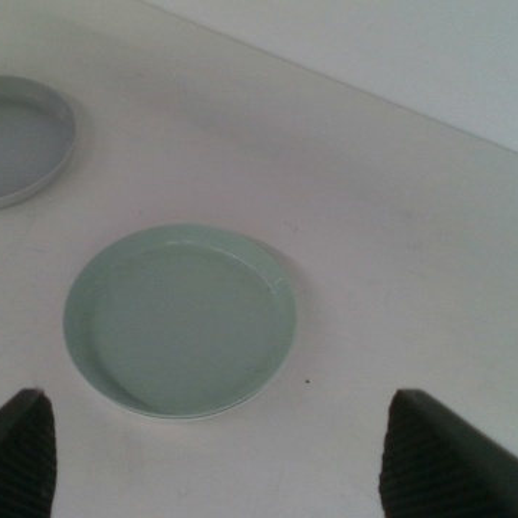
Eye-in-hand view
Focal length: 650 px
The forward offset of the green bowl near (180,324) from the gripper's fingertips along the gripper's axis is 0.373 m.
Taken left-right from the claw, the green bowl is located 0.011 m left.
